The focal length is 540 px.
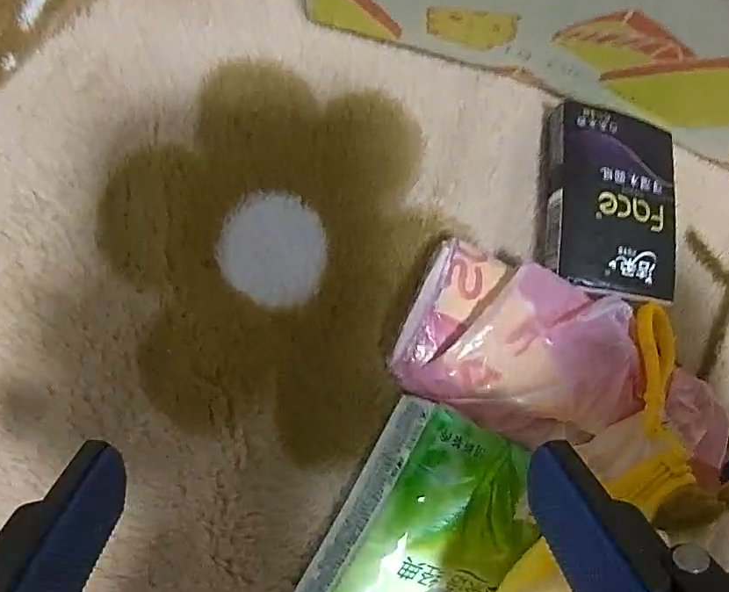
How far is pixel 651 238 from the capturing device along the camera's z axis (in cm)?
15.9

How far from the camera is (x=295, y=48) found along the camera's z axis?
0.16 meters

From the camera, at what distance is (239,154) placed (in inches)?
6.21

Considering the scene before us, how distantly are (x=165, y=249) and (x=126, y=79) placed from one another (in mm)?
60

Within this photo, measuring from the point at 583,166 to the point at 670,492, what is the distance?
10.2cm

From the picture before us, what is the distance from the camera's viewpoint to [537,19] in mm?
133

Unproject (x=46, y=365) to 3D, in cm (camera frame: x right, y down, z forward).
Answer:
(-9.5, 2.1, 14.1)

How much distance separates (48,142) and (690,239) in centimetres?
23.4

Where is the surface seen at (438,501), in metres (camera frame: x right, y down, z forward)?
(0.019, 0.051, 0.128)

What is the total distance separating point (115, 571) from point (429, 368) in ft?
0.38

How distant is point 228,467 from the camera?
0.15 m

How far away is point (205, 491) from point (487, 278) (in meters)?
0.10

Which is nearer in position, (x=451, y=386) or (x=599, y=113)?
(x=451, y=386)

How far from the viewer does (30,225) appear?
0.470 feet

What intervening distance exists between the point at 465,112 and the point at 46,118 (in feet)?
0.46

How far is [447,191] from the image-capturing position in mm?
168

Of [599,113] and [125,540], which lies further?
[599,113]

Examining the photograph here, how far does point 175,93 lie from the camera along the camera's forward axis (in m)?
0.16

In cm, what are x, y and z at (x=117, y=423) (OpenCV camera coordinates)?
(-7.2, 3.8, 14.4)

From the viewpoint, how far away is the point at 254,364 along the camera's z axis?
153 mm
